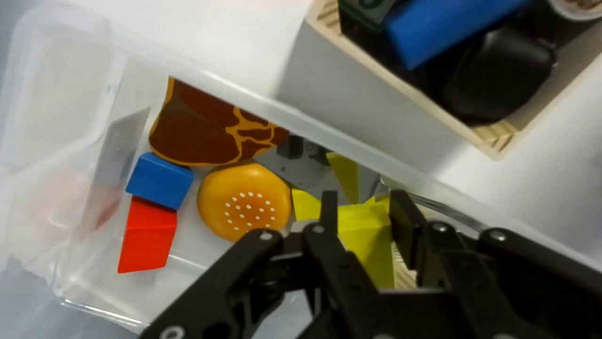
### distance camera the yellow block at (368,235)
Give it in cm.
Around 16.2 centimetres.

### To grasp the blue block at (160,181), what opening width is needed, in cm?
3.6 centimetres wide.

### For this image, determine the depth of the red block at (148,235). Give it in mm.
I'd say 234 millimetres.

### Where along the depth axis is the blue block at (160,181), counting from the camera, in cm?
That's 23.0 centimetres.

